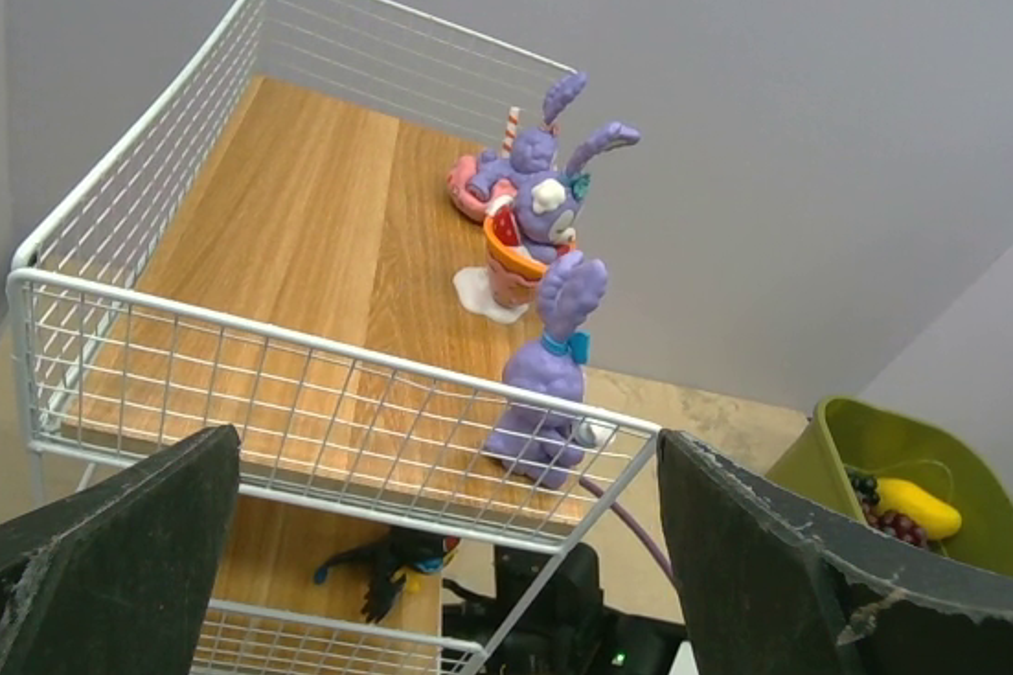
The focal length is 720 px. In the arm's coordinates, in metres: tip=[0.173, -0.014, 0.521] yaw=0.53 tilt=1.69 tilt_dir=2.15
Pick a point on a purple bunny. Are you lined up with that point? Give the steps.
Purple bunny: at (532, 440)
Going straight down, the gripper lands at: (340, 645)
Error right in the picture ~ 0.055 m
Error up in the picture ~ 0.077 m
Picture right, in the arm's axes = (cos(yaw), sin(yaw)) = (cos(0.53), sin(0.53)) = (0.863, 0.506)
Picture up, in the arm's axes = (-sin(yaw), cos(yaw)) = (-0.506, 0.863)
Move = error right * picture right + error up * picture up = 0.055 * (0.863, 0.506) + 0.077 * (-0.506, 0.863) = (0.009, 0.094) m
Goal = tip + move = (0.173, -0.014) + (0.009, 0.094) = (0.182, 0.080) m
Length of the move = sqrt(0.009**2 + 0.094**2) = 0.094 m
Lined up (within 0.02 m)? 0.094 >= 0.02, so no
